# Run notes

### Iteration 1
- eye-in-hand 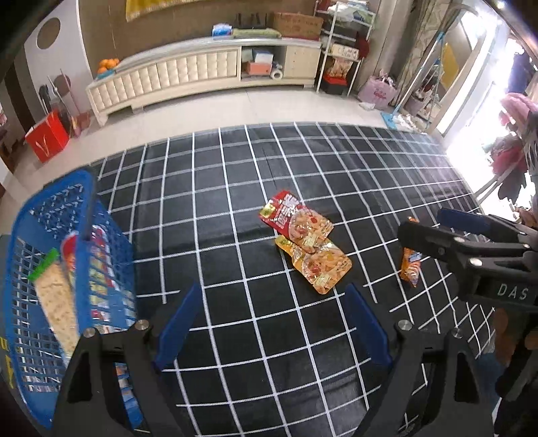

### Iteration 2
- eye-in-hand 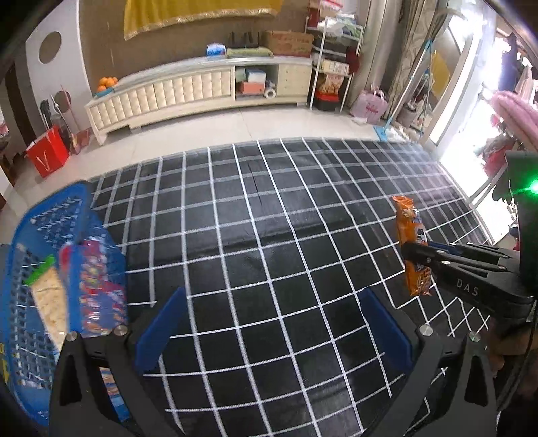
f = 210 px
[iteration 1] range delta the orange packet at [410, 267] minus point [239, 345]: 4cm
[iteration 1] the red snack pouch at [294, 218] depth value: 27cm
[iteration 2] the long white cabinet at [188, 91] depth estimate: 113cm
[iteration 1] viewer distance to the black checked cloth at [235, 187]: 30cm
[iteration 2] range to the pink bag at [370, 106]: 136cm
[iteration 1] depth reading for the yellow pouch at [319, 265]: 24cm
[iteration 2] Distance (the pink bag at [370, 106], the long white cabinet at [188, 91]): 141cm
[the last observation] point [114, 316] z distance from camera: 15cm
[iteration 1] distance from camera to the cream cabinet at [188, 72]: 102cm
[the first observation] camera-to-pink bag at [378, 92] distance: 125cm
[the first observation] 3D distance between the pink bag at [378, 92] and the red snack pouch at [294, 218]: 168cm
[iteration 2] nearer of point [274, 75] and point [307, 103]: point [274, 75]
